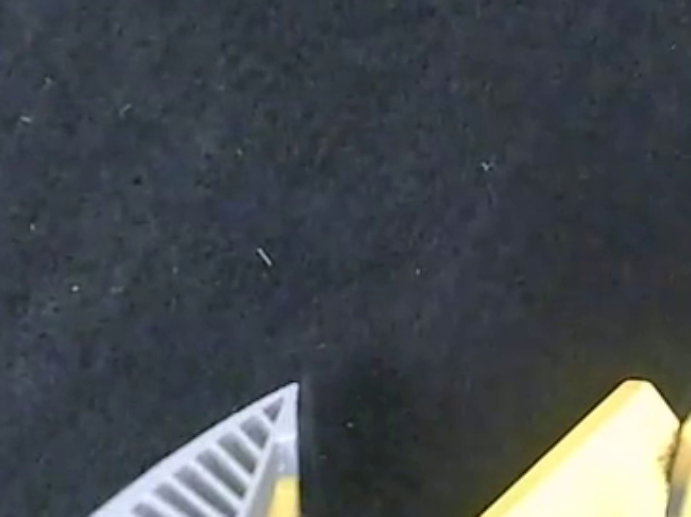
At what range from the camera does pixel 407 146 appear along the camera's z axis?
0.523ft

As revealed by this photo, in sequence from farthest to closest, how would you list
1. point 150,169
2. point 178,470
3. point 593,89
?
point 593,89 → point 150,169 → point 178,470

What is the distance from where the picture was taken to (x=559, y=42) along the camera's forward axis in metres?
0.168

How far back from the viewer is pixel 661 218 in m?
0.170

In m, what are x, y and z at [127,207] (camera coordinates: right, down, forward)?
(-0.037, -0.009, 0.147)

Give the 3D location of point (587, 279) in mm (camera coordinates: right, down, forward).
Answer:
(46, 4, 165)

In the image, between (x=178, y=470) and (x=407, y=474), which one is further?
(x=407, y=474)

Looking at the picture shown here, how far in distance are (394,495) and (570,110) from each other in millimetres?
80

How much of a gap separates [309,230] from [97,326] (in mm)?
40

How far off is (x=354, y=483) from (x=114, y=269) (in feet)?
0.183

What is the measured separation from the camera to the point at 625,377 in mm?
165

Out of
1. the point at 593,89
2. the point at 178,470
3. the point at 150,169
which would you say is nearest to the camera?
the point at 178,470

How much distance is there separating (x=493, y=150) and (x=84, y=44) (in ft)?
0.248

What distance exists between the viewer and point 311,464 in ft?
0.489

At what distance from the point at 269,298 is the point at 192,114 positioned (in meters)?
0.035

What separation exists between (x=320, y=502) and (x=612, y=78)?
0.323ft

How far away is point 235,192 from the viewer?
0.151 meters

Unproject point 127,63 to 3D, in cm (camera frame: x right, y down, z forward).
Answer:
(-3.7, -3.3, 14.9)

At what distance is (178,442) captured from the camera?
14.4 centimetres

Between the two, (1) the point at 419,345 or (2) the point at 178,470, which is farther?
(1) the point at 419,345

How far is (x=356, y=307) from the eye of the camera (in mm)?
154

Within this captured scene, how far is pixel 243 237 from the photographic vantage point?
0.151m
